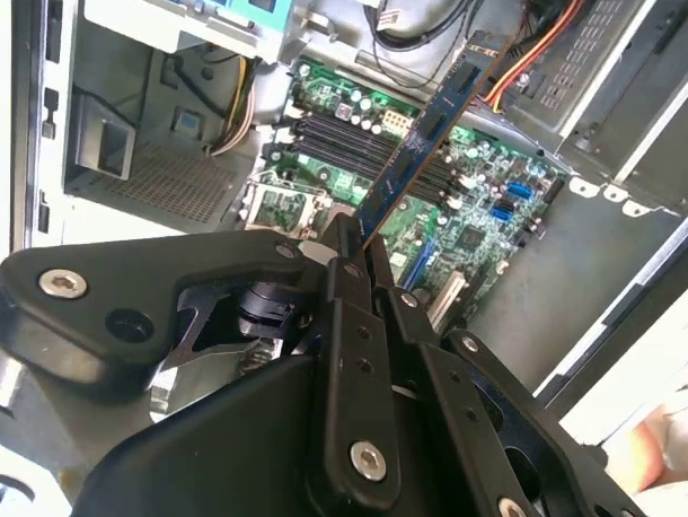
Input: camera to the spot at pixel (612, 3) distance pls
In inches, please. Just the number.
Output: 9.1
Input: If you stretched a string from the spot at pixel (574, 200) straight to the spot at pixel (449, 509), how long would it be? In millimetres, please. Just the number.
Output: 355
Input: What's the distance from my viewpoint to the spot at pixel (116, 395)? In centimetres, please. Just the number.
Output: 6.7
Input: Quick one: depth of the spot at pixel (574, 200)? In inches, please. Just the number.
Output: 14.4
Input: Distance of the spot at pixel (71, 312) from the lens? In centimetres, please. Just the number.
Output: 6.5
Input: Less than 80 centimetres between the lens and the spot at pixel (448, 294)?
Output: yep
